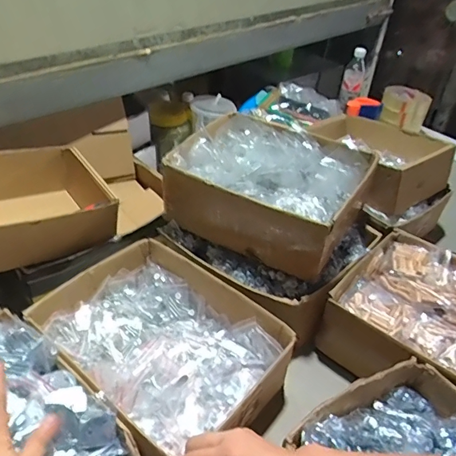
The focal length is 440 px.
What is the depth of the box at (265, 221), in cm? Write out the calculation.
Opposite edges: (169, 153), (352, 224)
True span ≈ 35.9 cm
Span in pixels = √((352 - 169)² + (224 - 153)²) = 196 px
Distance from the camera = focal length · true span / span in pixels = 440 · 35.9 / 196 = 80.6 cm
